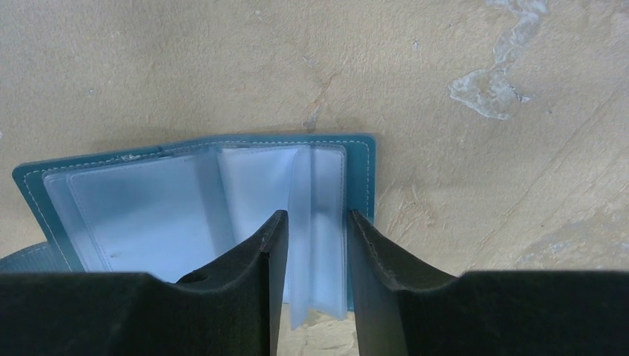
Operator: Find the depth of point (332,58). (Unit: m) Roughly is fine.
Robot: The camera is 0.14 meters from point (332,58).
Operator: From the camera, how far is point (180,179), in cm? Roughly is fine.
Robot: Approximately 15 centimeters.
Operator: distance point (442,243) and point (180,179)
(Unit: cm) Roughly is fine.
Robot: Just about 14 centimeters.
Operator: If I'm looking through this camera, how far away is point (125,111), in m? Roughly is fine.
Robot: Roughly 0.15 meters from the viewpoint.
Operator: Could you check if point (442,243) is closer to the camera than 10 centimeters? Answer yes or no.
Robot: No.
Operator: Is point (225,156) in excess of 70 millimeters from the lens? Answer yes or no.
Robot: Yes.
